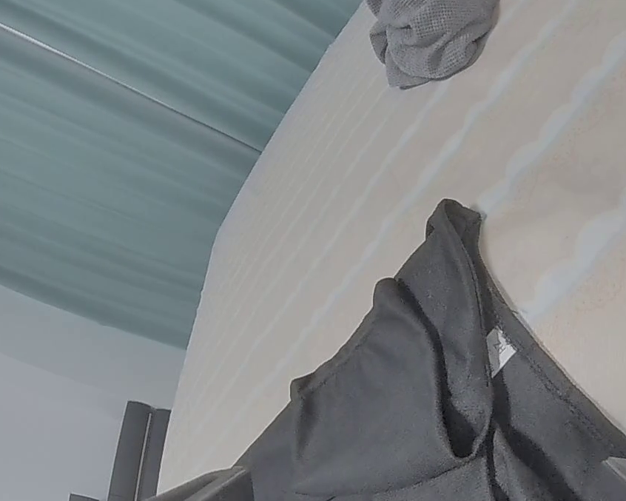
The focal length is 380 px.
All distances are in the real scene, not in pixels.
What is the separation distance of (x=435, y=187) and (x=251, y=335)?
0.376 metres

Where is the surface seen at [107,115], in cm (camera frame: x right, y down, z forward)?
(-93.1, -59.4, 164.1)

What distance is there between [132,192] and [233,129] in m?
0.624

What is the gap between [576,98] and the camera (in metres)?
0.172

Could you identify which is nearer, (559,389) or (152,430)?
(559,389)

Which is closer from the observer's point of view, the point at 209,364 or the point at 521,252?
the point at 521,252

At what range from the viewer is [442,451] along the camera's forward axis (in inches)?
5.73

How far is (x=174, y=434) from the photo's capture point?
0.937 metres

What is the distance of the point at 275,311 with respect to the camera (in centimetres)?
49.1

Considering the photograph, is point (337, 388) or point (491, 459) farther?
point (337, 388)

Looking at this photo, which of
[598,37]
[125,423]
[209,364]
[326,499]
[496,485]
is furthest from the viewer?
[125,423]

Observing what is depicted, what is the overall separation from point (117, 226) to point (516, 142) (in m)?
2.155

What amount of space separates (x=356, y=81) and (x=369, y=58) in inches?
1.83

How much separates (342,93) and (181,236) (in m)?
1.576

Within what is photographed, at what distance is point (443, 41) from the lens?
0.936ft

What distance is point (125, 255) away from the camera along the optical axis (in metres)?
2.141

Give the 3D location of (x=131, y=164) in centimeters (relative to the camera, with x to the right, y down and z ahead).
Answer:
(-86.7, -40.2, 179.3)

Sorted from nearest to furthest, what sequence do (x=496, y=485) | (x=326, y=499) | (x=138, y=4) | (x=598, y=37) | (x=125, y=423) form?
1. (x=496, y=485)
2. (x=598, y=37)
3. (x=326, y=499)
4. (x=138, y=4)
5. (x=125, y=423)

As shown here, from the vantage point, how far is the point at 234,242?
108.9 cm

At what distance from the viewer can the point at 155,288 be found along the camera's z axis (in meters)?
2.311

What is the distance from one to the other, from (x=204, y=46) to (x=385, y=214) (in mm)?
1482

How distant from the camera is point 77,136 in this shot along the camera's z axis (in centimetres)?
169.4

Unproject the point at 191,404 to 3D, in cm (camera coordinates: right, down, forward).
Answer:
(-28.1, 33.2, 82.3)
